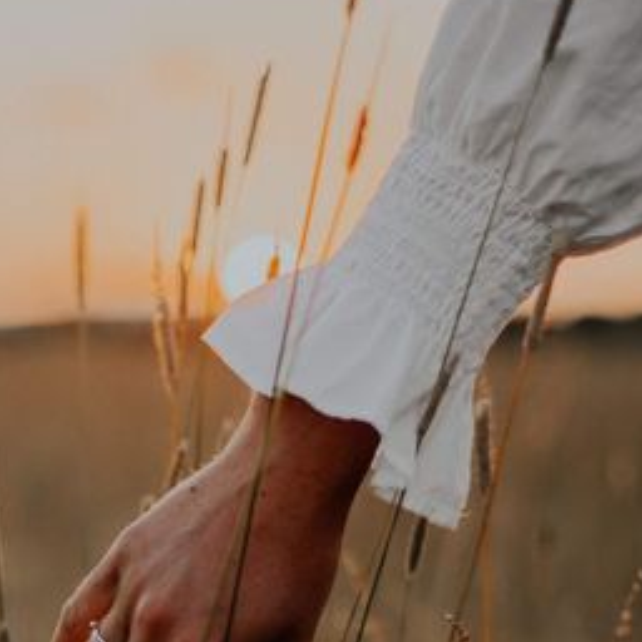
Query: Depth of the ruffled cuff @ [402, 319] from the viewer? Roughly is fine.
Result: 69 centimetres
